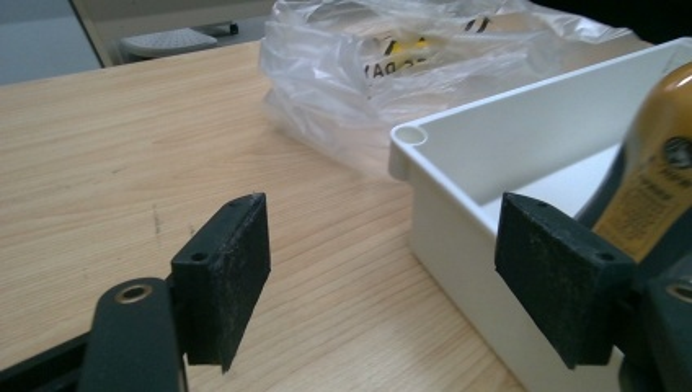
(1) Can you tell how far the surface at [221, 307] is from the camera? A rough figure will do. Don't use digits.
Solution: seven centimetres
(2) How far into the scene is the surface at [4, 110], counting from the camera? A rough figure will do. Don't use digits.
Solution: thirty-four centimetres
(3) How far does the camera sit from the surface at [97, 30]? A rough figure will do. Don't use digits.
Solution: one hundred sixteen centimetres
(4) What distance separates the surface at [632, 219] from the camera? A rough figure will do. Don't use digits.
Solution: fourteen centimetres
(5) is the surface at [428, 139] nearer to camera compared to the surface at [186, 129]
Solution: yes
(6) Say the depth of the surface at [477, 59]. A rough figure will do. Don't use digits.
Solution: twenty-two centimetres
